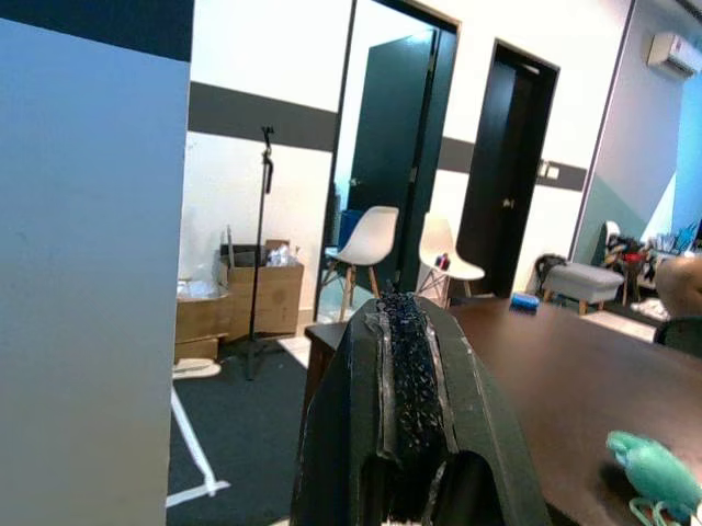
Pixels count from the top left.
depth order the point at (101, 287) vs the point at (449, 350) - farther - The point at (101, 287)
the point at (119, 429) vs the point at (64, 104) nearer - The point at (64, 104)
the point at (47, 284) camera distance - 0.355 m
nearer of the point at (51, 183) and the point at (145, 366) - The point at (51, 183)
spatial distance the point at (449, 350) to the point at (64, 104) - 0.368 m
